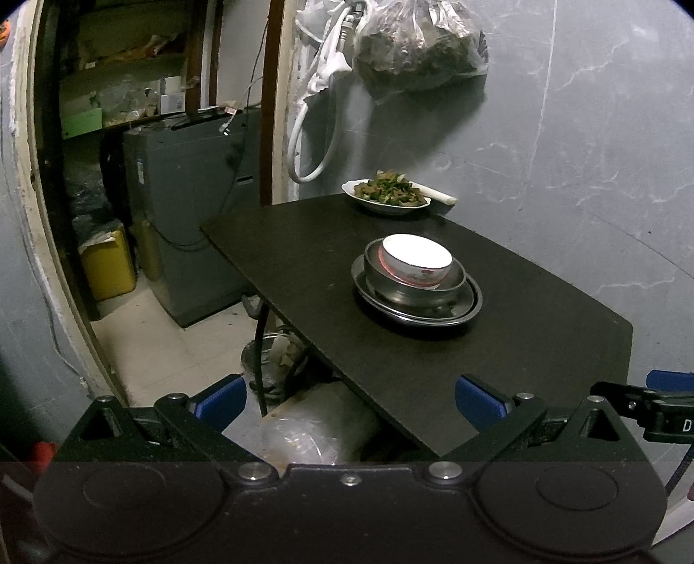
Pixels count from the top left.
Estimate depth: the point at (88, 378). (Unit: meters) Approx. 0.733 meters.
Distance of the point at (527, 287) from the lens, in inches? Approx. 19.5 inches.
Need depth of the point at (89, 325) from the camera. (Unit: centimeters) Approx. 77.5 centimeters.
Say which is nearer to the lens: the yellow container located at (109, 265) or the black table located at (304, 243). The black table.
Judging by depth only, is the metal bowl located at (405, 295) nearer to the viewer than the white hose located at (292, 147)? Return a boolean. True
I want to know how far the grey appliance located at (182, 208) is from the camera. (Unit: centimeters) Approx. 107.5 centimeters.
